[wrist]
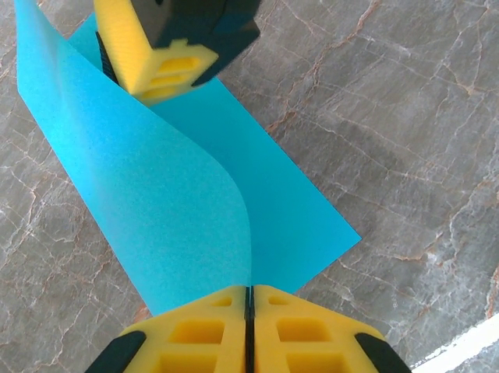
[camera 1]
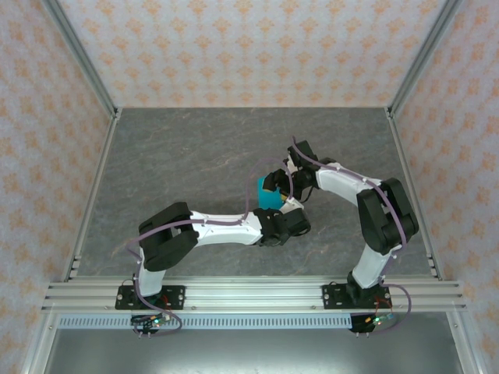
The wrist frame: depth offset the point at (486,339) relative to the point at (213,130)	-38 millimetres
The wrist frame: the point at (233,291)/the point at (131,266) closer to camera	The point at (233,291)
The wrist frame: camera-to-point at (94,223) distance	160 millimetres
